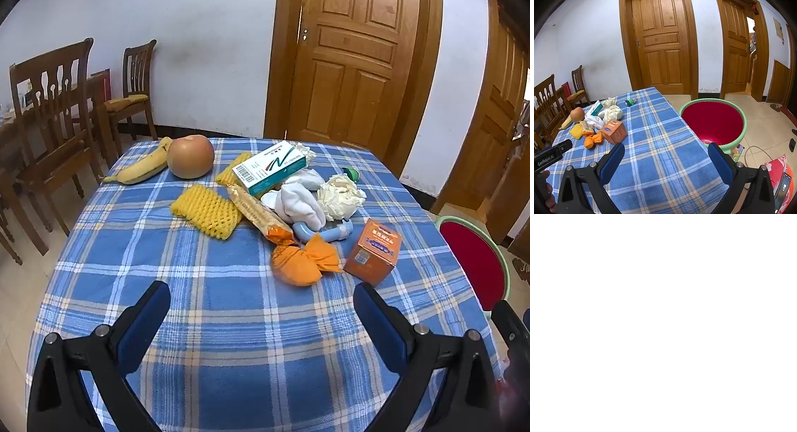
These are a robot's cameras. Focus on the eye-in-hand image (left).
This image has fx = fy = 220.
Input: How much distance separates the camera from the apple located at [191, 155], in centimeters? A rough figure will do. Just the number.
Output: 28
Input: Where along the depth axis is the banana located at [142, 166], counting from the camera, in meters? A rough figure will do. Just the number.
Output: 0.29
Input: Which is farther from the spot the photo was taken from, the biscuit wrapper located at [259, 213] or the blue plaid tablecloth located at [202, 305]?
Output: biscuit wrapper
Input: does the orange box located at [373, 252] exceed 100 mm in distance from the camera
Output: Yes
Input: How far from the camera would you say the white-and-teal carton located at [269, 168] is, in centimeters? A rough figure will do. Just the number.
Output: 27
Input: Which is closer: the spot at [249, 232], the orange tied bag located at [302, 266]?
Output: orange tied bag located at [302, 266]
